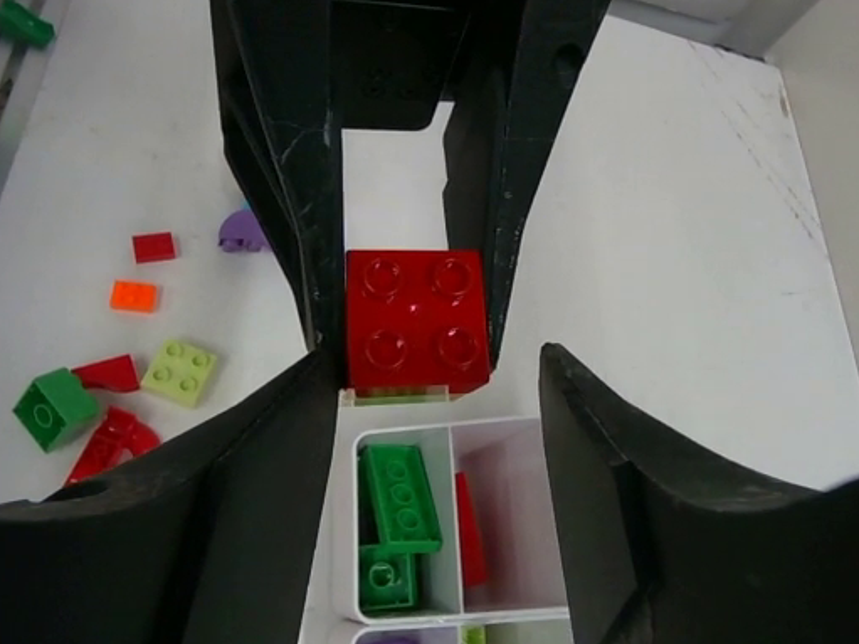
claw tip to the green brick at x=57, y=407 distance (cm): 29.0
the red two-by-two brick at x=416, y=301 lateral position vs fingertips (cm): 0.5 left
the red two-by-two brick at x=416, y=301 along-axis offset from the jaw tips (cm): 1.2
